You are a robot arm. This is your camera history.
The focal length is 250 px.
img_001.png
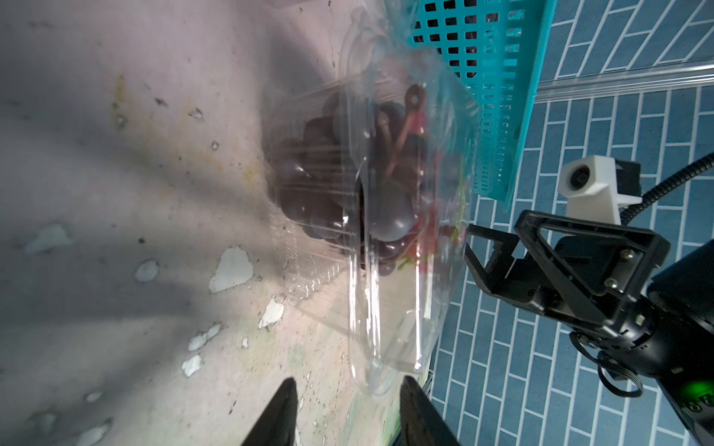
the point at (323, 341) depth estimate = 18 cm.
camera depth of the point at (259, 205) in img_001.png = 12 cm.
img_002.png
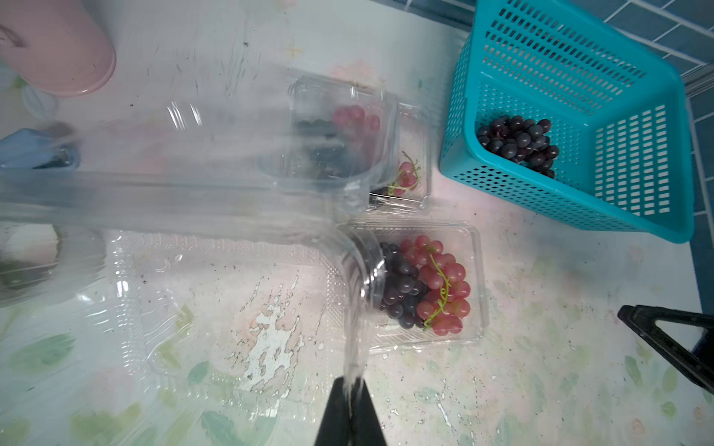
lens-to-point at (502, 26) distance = 37 cm.
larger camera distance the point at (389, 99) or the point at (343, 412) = The point at (389, 99).
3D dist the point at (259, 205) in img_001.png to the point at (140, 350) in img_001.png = 6 cm.
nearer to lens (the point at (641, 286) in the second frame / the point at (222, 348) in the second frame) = The point at (222, 348) in the second frame.
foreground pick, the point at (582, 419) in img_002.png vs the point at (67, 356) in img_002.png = The point at (67, 356) in img_002.png.
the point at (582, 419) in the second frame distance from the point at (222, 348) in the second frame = 51 cm.
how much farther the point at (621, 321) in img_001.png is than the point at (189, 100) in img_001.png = 7 cm.
